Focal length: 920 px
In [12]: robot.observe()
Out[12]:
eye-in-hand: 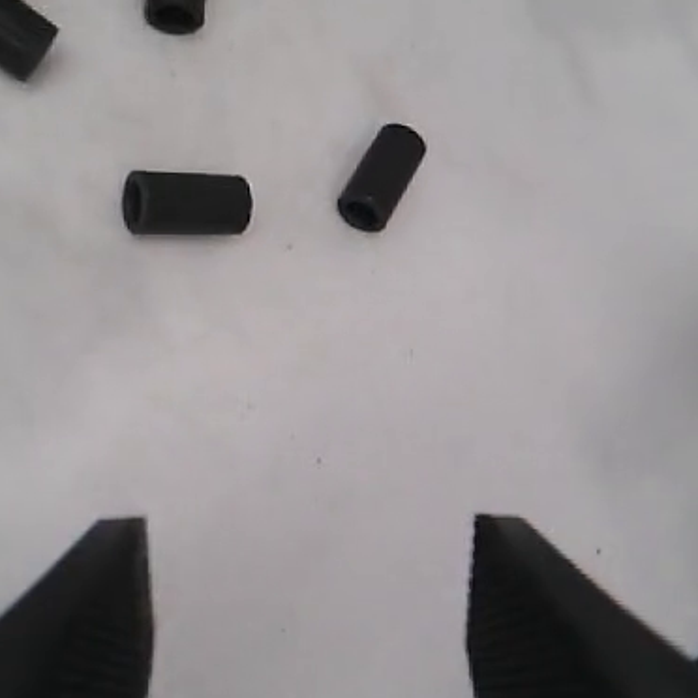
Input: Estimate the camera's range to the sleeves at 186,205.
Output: 26.0 centimeters
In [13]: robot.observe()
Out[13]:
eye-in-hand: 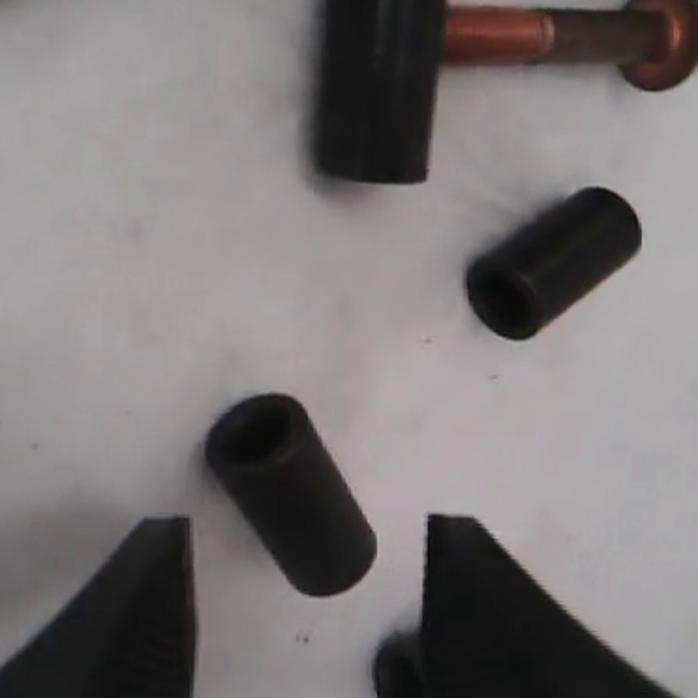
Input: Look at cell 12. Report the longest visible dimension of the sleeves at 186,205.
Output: 3.7 centimeters
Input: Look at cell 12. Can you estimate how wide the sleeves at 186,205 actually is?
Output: 1.8 centimeters
